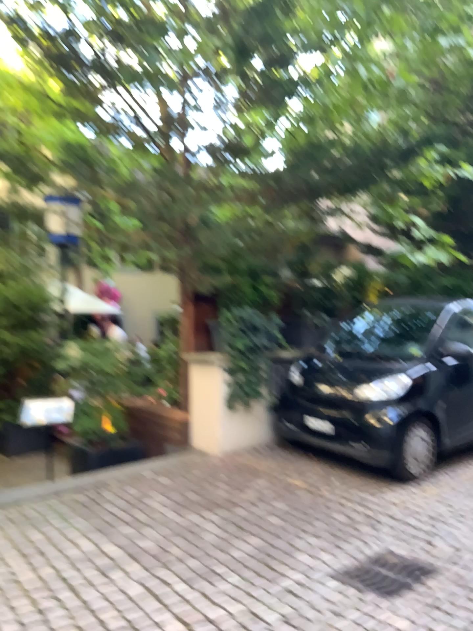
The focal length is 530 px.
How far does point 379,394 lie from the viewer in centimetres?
437

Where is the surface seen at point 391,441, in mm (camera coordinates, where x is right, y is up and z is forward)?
(1240, -1052, 4215)

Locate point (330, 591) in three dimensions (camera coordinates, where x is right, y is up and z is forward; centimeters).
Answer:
(48, -143, 269)

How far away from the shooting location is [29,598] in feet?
8.29

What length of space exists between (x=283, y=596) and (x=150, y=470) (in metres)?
1.86

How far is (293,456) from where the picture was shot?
475 centimetres

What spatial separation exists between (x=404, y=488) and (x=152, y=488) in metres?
1.93

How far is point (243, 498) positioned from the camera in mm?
3930

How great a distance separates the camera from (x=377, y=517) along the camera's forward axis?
363cm

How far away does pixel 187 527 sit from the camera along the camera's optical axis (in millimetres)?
3475

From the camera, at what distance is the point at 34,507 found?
3762 mm

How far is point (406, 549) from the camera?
126 inches

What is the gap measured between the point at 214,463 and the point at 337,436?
1065 millimetres

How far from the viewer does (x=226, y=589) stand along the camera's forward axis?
271 cm

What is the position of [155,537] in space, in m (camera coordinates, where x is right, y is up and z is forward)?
(-0.50, -1.43, 3.31)
